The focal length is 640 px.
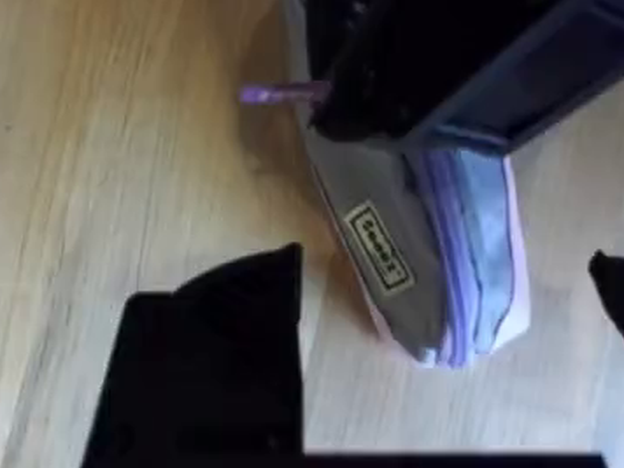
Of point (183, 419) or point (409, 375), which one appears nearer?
point (183, 419)

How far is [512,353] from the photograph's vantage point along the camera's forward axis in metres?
0.318

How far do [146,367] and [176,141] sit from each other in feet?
0.678

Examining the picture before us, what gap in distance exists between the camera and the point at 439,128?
0.133m

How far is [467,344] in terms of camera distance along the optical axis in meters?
0.263

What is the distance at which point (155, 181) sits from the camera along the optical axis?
0.330m

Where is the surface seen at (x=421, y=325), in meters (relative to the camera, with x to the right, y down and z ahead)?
(0.046, 0.038, 0.268)

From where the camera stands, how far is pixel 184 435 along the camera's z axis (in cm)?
12.6

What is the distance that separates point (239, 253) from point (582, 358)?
179 millimetres

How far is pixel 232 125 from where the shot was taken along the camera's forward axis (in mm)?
333

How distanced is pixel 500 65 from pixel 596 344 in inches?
9.53

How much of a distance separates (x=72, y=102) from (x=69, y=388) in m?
0.148

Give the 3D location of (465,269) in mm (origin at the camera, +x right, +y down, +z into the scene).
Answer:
(60, 14, 253)

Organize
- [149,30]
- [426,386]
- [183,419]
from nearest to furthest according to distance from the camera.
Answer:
[183,419] < [426,386] < [149,30]

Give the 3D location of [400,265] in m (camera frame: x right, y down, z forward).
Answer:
(0.037, 0.013, 0.269)

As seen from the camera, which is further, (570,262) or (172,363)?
(570,262)

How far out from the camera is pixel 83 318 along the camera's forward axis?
0.321 metres

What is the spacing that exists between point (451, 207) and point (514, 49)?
0.450 feet

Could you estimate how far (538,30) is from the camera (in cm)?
11.1

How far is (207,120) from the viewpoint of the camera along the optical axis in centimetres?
33.4

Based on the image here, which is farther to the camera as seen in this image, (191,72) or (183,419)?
(191,72)

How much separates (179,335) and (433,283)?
13.5 cm

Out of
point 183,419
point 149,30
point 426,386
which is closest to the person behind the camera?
point 183,419
